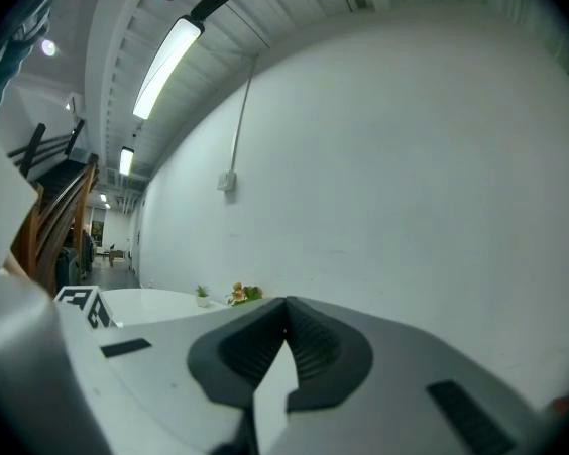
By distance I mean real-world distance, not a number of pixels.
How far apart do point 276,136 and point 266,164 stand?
0.134m

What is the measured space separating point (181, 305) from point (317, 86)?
112.5 centimetres

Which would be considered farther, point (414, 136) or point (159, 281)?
point (159, 281)

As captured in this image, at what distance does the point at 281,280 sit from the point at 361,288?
0.817ft

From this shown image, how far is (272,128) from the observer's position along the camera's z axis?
23.67 inches

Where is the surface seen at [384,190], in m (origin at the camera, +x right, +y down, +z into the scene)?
(0.262, -0.096, 0.344)

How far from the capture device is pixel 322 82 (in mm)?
478

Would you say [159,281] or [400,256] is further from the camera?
[159,281]

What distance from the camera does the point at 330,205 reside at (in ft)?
1.397

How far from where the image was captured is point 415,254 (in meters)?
0.290

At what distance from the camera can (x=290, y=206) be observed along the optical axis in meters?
0.506

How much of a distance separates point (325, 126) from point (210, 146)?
866 mm

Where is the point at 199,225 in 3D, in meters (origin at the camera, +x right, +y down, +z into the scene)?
(-0.525, -0.009, 0.866)

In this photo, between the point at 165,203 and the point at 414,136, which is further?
the point at 165,203

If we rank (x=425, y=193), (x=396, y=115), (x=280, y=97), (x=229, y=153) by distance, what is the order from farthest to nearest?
(x=229, y=153)
(x=280, y=97)
(x=396, y=115)
(x=425, y=193)

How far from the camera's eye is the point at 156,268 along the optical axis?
146.4cm

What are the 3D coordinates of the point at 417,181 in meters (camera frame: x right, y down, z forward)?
(0.334, -0.114, 0.297)

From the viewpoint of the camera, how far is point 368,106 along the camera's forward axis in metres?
0.371

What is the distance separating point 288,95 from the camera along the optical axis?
1.898 ft

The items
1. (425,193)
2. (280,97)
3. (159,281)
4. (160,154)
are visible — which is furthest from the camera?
(160,154)

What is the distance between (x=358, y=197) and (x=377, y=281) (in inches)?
8.95

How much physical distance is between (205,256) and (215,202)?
1.006 feet

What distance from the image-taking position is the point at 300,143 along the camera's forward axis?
0.509 m
